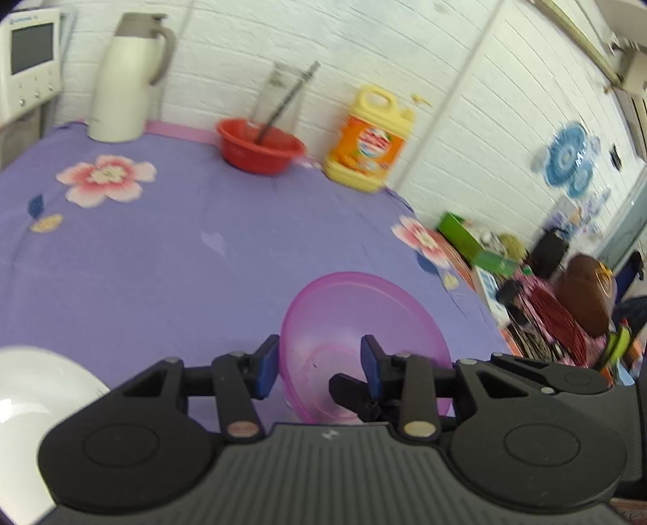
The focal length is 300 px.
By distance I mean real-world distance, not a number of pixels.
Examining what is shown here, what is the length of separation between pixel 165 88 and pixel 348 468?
0.716 metres

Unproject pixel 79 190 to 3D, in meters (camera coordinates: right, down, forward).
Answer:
(-0.345, -0.107, 0.291)

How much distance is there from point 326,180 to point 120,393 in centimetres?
62.3

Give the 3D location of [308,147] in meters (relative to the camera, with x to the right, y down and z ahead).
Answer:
(-0.062, -0.295, 0.691)

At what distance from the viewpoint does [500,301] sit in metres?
0.687

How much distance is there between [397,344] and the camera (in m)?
0.177

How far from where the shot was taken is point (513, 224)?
109.7cm

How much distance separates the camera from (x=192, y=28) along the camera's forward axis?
1.375ft

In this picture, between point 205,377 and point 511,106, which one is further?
point 511,106

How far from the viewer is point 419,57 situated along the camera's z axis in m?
0.581

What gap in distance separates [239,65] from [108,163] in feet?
1.133

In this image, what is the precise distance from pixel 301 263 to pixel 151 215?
0.205m

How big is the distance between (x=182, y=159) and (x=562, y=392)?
0.574 meters

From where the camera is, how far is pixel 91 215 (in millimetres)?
274

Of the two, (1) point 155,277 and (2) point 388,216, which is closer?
(1) point 155,277

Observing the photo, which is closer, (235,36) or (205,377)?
(205,377)

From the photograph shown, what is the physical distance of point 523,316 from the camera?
752 mm

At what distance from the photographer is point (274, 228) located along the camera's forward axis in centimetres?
42.0

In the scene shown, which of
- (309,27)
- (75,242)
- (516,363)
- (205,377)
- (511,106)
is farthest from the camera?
(511,106)

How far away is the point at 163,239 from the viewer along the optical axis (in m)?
0.307

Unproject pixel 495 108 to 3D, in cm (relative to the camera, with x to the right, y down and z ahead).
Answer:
(48.3, -47.7, 71.4)

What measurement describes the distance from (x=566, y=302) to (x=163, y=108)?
1568 mm

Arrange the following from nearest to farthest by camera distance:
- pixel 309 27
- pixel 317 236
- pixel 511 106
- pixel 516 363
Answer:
pixel 516 363 → pixel 317 236 → pixel 309 27 → pixel 511 106
